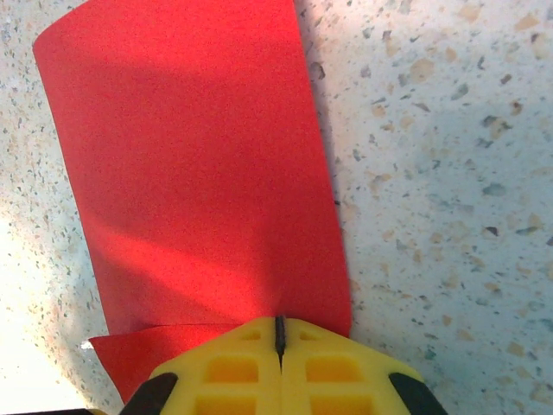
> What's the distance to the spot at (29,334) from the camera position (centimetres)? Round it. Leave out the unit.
17
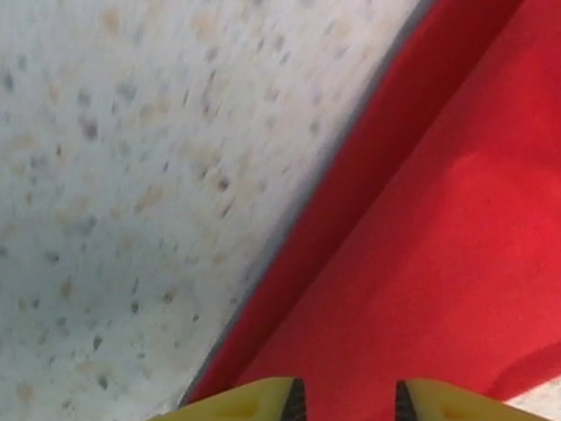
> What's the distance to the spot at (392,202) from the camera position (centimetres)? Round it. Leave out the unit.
13
